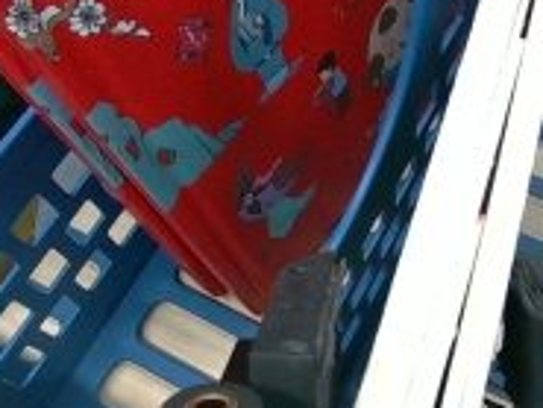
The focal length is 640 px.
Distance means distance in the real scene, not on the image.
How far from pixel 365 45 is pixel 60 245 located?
4.16 inches

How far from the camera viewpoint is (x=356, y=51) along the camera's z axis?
0.19 m

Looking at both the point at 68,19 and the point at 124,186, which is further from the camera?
the point at 124,186

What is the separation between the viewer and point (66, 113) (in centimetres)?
14.5

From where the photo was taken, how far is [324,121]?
0.640 ft

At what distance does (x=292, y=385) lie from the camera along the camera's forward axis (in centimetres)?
7.0

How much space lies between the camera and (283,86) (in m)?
0.17

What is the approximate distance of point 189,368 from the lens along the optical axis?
21.7cm

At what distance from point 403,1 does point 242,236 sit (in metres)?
0.09

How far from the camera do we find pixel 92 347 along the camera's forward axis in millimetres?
226

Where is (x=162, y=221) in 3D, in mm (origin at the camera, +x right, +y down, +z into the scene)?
(-29, 5, 183)

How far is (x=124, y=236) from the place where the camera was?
22.0cm

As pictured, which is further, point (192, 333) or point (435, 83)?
point (192, 333)

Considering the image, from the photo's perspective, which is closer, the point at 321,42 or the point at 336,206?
the point at 321,42

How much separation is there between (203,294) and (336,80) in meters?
0.09

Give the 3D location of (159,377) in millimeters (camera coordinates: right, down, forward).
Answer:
(-37, 59, 219)

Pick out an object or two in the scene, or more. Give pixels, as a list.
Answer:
- thin white book [462,262]

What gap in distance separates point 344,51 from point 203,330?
0.345 ft
